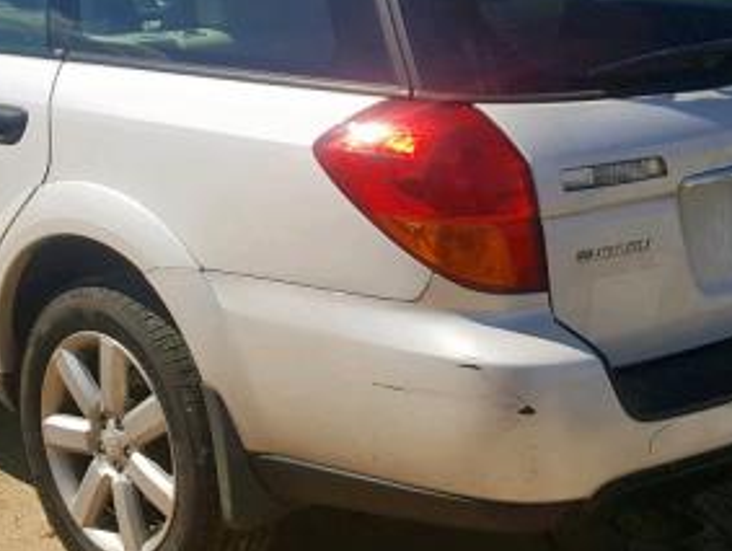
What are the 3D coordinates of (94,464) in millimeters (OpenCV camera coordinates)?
(-643, 448, 3801)

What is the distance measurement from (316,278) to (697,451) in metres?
0.82

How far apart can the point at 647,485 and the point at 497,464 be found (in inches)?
13.3

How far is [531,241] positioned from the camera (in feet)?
9.99

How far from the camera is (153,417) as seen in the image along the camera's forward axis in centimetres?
359

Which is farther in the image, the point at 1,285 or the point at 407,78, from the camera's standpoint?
the point at 1,285

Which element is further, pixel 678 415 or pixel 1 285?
pixel 1 285

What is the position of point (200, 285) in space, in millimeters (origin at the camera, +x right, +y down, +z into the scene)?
(-348, 22, 3373)

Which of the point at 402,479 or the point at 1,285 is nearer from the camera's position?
the point at 402,479

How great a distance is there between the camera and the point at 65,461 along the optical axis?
3.91m

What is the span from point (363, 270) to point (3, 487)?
1776mm

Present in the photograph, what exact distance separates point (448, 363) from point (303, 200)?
0.44m

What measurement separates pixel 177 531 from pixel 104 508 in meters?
0.33

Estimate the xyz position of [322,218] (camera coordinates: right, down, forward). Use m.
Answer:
(-0.09, -0.11, 3.17)

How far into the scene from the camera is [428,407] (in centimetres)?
308

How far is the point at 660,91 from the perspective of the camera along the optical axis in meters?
3.29

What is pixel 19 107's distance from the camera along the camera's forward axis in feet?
12.4

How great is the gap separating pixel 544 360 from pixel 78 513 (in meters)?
1.37

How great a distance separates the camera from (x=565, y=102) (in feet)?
10.4

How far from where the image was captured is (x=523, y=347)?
304cm

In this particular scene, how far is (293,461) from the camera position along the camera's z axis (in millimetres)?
3324
